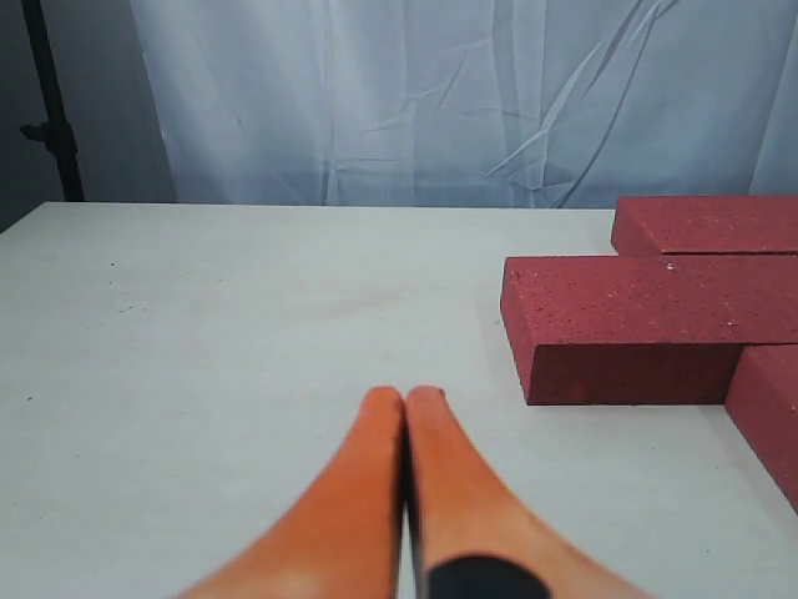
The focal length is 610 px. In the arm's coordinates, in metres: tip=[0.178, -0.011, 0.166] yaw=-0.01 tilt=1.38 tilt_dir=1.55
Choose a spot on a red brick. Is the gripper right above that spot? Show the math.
Red brick: pixel (763, 393)
Where the gripper would land: below the image
Gap right in the image ≈ 0.220 m
Gap up in the image ≈ 0.187 m
Image right, in the arm's axes = (cos(yaw), sin(yaw)) = (cos(-0.01), sin(-0.01)) = (1.000, -0.010)
Image up, in the arm's axes = (-sin(yaw), cos(yaw)) = (0.010, 1.000)
Move = gap right · image right + gap up · image up = 0.220 · (1.000, -0.010) + 0.187 · (0.010, 1.000) = (0.222, 0.185) m
New position = tip + move = (0.178, -0.011) + (0.222, 0.185) = (0.400, 0.174) m
Distance to move = √(0.222² + 0.185²) = 0.289 m
Lined up (within 0.02 m)? 0.289 ≥ 0.02, so no
